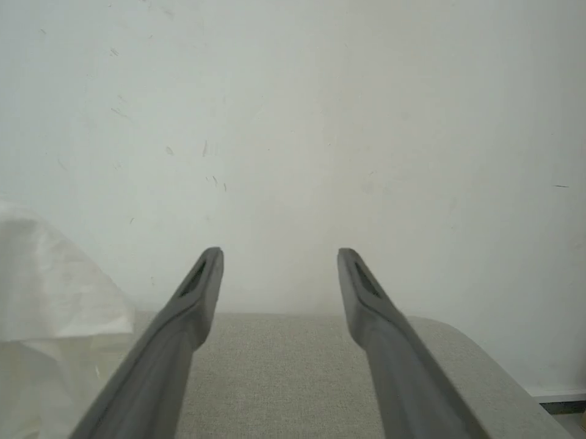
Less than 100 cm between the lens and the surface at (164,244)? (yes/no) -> yes
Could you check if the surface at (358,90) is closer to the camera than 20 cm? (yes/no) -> no
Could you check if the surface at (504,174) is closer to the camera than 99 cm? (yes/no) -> yes
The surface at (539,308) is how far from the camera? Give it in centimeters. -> 63.3 cm
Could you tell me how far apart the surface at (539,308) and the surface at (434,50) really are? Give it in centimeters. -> 56.3 cm
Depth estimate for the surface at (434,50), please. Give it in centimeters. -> 48.8 cm
